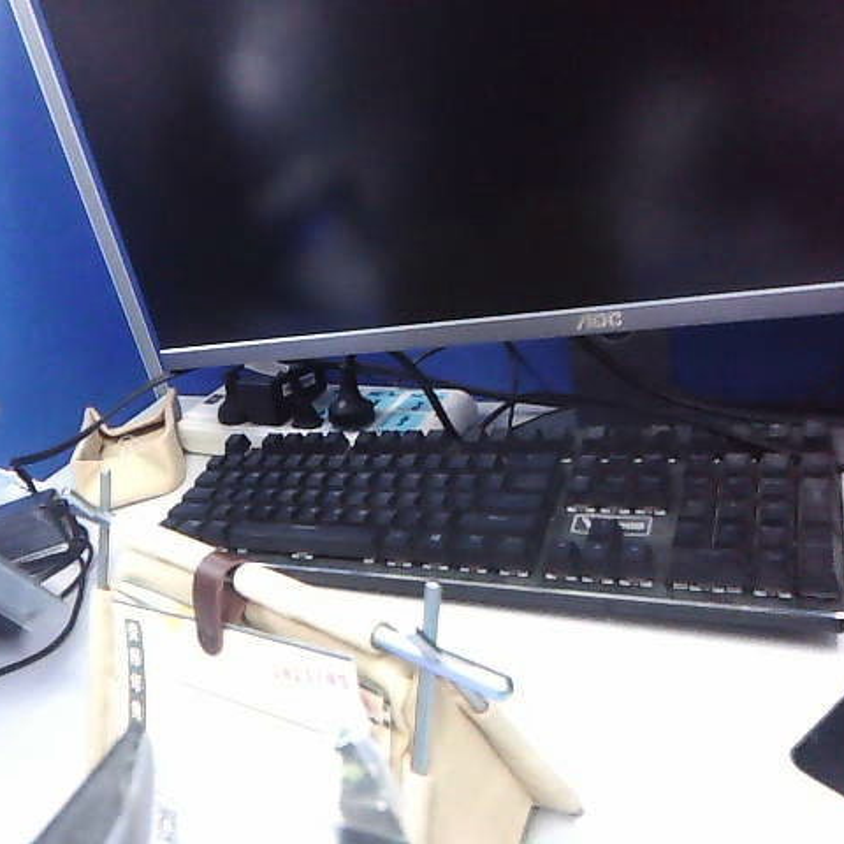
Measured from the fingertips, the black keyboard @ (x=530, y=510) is 16.1 inches away.
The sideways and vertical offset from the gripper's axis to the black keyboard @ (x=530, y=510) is 5.3 inches right and 8.5 inches down.
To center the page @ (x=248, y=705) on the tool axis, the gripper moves 0.7 inches left and 6.8 inches down.
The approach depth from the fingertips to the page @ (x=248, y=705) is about 5.6 inches.
